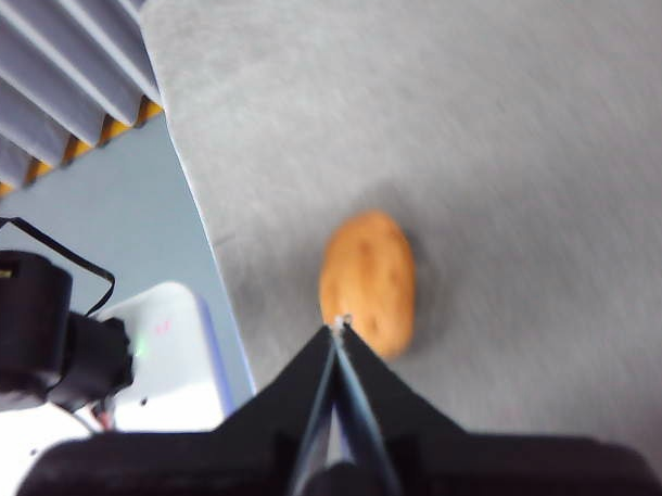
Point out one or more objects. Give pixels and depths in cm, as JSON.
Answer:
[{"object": "orange-tan potato", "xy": [366, 281], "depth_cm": 30.3}, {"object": "dark grey table", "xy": [526, 145], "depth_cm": 35.8}]

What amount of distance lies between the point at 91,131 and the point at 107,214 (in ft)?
0.84

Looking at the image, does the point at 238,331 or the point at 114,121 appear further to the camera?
the point at 114,121

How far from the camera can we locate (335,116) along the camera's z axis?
420 mm

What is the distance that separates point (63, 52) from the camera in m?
1.19

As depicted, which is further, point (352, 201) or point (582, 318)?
point (352, 201)

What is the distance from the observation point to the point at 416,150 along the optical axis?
1.262ft

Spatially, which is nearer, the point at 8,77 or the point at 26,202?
the point at 8,77

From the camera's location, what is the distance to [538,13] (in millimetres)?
397

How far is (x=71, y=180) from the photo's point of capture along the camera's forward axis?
149.7cm

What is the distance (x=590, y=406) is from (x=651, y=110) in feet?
0.69

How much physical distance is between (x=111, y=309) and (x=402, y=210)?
9.84 inches

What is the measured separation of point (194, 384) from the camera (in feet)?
1.19

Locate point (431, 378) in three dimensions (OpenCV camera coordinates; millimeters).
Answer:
(66, 85, 320)

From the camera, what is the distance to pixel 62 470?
5.3 centimetres

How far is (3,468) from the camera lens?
0.38 m

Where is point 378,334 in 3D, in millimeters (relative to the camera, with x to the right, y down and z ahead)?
(29, 53, 296)

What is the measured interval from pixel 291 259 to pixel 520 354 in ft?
0.58
